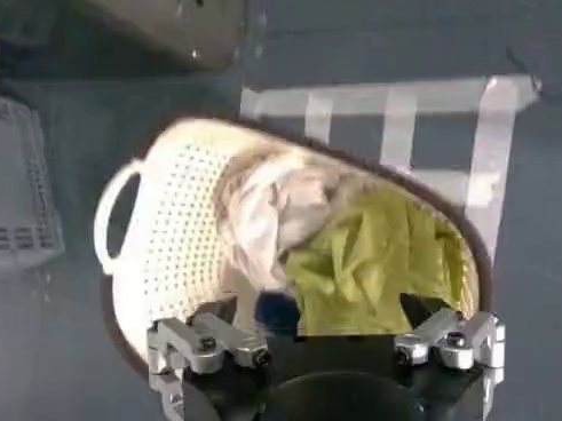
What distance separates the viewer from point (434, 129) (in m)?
0.540

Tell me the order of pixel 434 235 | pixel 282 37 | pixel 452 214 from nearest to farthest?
pixel 452 214 → pixel 434 235 → pixel 282 37

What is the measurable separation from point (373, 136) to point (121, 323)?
1.453 ft

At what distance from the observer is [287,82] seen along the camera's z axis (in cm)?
66.8

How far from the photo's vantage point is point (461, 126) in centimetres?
52.1

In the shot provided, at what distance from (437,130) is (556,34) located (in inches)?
7.35

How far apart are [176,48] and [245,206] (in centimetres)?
31.6

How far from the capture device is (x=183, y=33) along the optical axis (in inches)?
24.28

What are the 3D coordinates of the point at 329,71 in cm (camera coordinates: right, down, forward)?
(8.1, -23.2, 63.1)

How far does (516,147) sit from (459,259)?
0.190m

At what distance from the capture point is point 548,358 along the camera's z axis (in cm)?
45.4

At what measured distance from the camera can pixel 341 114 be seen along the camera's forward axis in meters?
0.614

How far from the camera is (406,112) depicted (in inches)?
22.08

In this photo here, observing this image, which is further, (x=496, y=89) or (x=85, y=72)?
(x=85, y=72)

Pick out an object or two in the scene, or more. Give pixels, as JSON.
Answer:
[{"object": "white laundry basket", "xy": [185, 216]}]

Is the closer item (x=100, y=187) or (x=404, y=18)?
(x=404, y=18)

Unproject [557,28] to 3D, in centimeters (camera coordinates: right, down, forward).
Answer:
(36.2, -23.9, 47.0)

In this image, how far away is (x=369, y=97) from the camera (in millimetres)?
592
